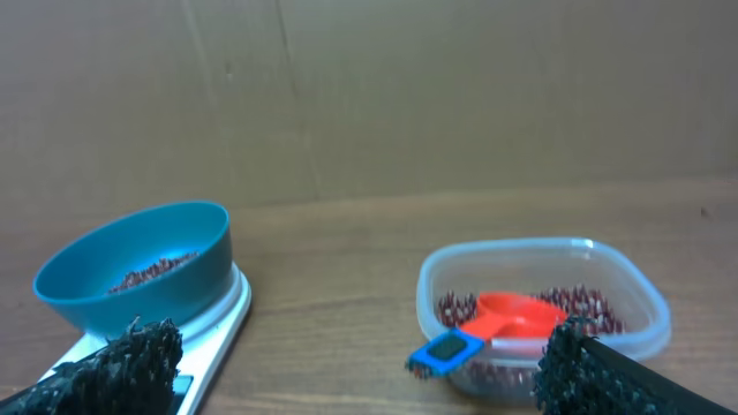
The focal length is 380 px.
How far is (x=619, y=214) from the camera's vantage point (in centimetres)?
47.2

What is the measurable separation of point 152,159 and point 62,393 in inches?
26.80

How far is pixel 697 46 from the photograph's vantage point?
1.534 ft

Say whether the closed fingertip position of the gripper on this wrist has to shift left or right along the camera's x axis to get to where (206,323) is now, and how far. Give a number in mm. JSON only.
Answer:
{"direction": "left", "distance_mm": 145}

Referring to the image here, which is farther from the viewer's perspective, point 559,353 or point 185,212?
point 185,212

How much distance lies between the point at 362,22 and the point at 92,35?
416 millimetres

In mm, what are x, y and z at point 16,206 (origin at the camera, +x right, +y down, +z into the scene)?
(-697, 3, 741)

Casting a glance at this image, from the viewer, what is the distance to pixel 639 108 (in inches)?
20.04

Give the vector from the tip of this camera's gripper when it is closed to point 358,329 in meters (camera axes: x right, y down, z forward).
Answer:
(-0.007, 0.083, 0.262)

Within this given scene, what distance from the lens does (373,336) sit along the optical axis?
1.138 ft

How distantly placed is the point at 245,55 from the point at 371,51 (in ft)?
0.616

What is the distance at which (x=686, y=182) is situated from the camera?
52.4cm

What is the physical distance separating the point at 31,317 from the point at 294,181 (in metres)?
0.380

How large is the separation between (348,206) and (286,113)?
175 millimetres

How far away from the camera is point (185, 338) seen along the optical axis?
331mm

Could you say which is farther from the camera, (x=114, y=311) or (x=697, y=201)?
(x=697, y=201)

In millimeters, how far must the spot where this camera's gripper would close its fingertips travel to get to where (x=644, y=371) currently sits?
58

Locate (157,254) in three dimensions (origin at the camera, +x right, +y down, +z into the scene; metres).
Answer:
(-0.239, 0.056, 0.426)

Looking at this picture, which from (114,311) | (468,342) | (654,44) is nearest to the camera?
(468,342)

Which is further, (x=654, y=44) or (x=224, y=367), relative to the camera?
(x=654, y=44)

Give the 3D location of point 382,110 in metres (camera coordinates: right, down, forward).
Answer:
(0.024, -0.141, 0.556)

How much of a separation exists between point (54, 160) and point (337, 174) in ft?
1.731

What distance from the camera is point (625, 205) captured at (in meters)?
0.490

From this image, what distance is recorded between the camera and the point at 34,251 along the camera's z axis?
0.612 metres

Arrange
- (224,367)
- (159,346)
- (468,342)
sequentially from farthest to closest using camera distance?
(224,367), (468,342), (159,346)

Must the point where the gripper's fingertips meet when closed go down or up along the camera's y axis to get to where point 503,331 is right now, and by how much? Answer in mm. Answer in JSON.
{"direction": "down", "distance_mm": 47}

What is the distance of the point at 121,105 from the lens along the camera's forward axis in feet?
2.005
